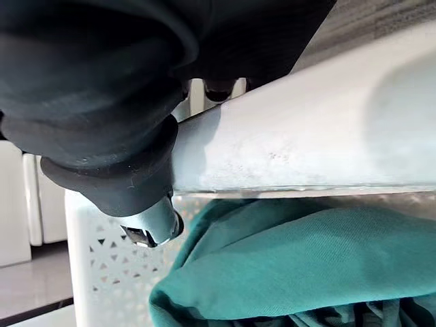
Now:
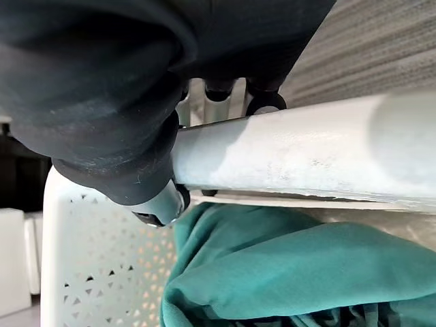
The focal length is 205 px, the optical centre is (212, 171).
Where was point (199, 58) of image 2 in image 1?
on the gripper
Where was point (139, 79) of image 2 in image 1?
on the gripper
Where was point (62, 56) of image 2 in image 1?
on the gripper
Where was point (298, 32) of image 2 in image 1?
on the gripper
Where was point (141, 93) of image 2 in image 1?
on the gripper
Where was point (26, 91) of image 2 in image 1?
on the gripper
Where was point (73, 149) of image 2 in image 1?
on the gripper
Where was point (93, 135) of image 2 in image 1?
on the gripper
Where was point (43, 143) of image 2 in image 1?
on the gripper
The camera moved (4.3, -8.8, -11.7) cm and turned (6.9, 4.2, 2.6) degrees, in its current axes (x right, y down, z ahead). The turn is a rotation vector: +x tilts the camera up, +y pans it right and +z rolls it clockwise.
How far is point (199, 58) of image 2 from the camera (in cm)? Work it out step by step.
Same point in image 1: it moves with the camera, so can't triangulate
Estimated depth ≈ 6.7 cm
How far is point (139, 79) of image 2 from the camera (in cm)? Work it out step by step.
Same point in image 1: it moves with the camera, so can't triangulate
Estimated depth ≈ 4.5 cm
